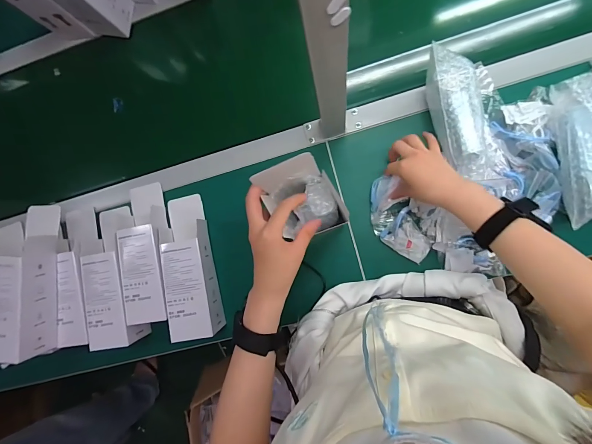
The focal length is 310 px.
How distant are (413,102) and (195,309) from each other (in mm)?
502

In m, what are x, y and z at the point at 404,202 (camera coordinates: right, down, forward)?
(0.179, -0.032, 0.509)

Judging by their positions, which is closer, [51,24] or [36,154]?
[51,24]

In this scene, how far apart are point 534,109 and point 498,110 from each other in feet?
0.169

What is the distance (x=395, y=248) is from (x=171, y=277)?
1.227ft

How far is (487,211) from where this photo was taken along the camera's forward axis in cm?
37.6

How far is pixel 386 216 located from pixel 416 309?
0.181 meters

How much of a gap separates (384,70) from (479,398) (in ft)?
1.660

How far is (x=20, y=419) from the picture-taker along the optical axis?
1.300 meters

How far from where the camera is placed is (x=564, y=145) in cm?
44.9

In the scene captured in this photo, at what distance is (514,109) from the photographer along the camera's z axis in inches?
19.09

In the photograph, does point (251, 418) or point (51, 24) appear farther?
point (51, 24)

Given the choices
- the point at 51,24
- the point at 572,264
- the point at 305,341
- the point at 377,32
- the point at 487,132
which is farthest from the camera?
the point at 377,32

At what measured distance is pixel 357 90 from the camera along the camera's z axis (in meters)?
0.552

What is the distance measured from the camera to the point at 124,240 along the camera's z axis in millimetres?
528

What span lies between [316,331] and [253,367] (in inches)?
4.22

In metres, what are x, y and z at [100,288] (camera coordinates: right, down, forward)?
(-0.333, 0.113, 0.525)

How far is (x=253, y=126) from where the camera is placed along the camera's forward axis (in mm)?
1005

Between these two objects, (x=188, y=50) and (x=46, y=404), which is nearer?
(x=188, y=50)

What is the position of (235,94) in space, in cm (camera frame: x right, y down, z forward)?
(-17.4, -36.4, 88.8)

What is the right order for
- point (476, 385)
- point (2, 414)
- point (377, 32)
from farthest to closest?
point (2, 414) > point (377, 32) > point (476, 385)

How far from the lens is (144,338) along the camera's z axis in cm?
57.3

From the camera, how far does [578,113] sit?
43.2 cm
